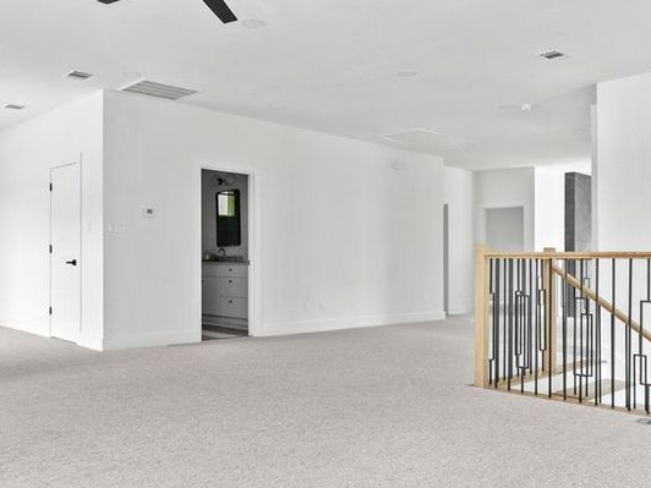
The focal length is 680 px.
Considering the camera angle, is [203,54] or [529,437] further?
[203,54]

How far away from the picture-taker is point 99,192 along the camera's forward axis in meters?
6.72

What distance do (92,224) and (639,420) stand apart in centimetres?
513

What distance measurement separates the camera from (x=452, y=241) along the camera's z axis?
12515mm

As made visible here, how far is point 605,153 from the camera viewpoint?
666 centimetres

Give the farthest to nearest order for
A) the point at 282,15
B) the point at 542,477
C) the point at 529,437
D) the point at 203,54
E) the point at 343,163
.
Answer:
the point at 343,163
the point at 203,54
the point at 282,15
the point at 529,437
the point at 542,477

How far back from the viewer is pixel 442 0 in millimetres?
4547

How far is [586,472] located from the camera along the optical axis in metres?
3.23

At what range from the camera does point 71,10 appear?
4.49m

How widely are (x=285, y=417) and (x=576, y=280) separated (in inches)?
121

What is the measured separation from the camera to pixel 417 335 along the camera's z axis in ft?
28.0

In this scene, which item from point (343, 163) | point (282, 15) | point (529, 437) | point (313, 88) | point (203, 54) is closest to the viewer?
point (529, 437)

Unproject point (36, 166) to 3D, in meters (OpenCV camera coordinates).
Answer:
(-3.52, -0.94, 7.88)

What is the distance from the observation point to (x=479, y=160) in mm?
11628

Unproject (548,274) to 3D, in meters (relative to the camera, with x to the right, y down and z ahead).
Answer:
(1.79, 0.24, 5.74)

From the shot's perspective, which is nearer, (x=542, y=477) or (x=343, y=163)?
(x=542, y=477)

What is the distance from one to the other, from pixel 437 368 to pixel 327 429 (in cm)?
241

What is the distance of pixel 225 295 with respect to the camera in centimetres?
914

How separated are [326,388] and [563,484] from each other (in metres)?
2.20

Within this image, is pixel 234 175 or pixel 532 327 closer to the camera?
pixel 532 327

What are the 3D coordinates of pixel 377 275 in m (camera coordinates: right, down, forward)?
(0.72, 0.45, 9.84)

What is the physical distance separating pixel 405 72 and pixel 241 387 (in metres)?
3.25

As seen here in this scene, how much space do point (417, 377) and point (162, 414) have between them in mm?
2296
